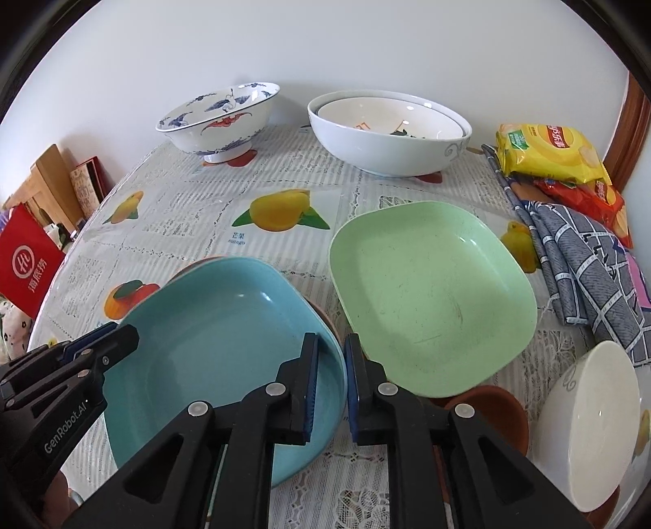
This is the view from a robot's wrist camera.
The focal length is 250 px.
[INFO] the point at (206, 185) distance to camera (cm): 26.6
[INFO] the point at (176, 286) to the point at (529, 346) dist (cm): 26.7
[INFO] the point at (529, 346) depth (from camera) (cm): 14.9
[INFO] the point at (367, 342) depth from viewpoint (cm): 15.8
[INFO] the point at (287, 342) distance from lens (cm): 14.4
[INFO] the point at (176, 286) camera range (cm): 14.3
